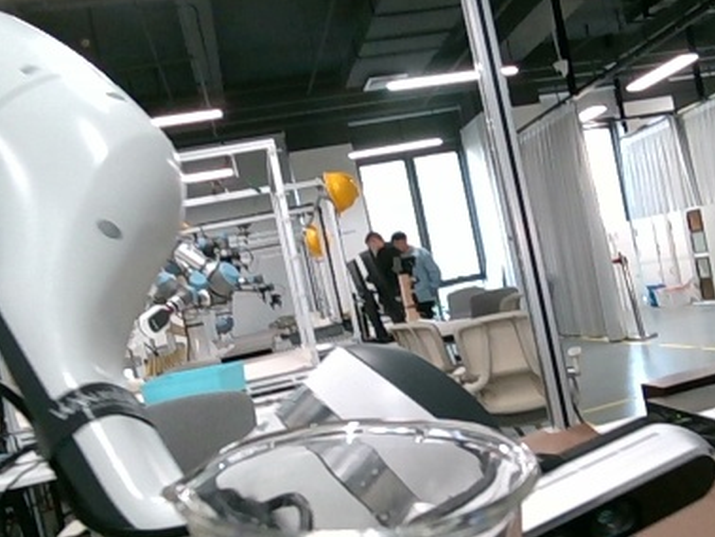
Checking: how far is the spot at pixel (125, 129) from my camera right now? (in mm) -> approx. 436 mm
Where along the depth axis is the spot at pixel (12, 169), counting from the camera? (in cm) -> approx. 41.4 cm
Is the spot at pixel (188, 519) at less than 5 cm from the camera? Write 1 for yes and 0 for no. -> 0
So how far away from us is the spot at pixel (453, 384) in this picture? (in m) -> approx. 0.269 m
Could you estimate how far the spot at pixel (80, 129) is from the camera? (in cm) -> approx. 42.4 cm
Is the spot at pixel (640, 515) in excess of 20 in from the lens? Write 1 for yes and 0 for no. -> 0
